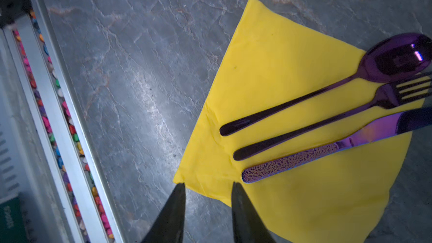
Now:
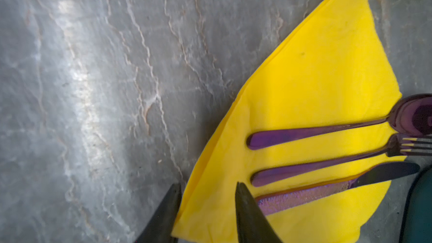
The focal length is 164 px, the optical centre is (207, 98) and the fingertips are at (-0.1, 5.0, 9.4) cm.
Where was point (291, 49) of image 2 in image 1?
[226, 68]
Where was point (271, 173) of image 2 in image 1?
[247, 149]
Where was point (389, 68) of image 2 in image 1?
[330, 38]
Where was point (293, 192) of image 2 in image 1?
[274, 160]
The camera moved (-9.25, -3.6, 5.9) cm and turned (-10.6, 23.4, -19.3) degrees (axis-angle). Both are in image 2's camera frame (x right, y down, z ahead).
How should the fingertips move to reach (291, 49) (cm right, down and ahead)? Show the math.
In image 1: (226, 68)
Lens distortion: small
Without the rotation = (226, 68) rotated by (10.6, -23.4, 19.3) degrees = (173, 31)
Parallax in x = 173 - 291 = -118 px
Pixels from centre = 173 - 207 = -34 px
Depth = (focal length * move right - pixels from centre * move ahead) / parallax = (164 * (-9.25) - (-34) * 5.9) / (-118) = (-1517 - (-200.6)) / (-118) = -1316.4 / (-118) = 11.2 cm
Right of the camera ≈ 5.7 cm
Down from the camera ≈ -3.1 cm
From the fingertips = (right, down, depth) - fingertips = (5.7, -3.1, 11.2) - (-0.1, 5.0, 9.4) = (5.8, -8.1, 1.8) cm
Between the fingers? no
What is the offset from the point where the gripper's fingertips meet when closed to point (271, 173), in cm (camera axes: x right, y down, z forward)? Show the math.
In image 1: (247, 149)
Lens distortion: small
Without the rotation = (247, 149) rotated by (10.6, -23.4, 19.3) degrees = (166, 116)
Parallax in x = 166 - 271 = -105 px
Pixels from centre = 166 - 207 = -41 px
Depth = (focal length * move right - pixels from centre * move ahead) / parallax = (164 * (-9.25) - (-41) * 5.9) / (-105) = (-1517 - (-241.9)) / (-105) = -1275.1 / (-105) = 12.1 cm
Right of the camera ≈ 4.7 cm
Down from the camera ≈ 5.2 cm
From the fingertips = (right, down, depth) - fingertips = (4.7, 5.2, 12.1) - (-0.1, 5.0, 9.4) = (4.8, 0.2, 2.7) cm
Between the fingers? no
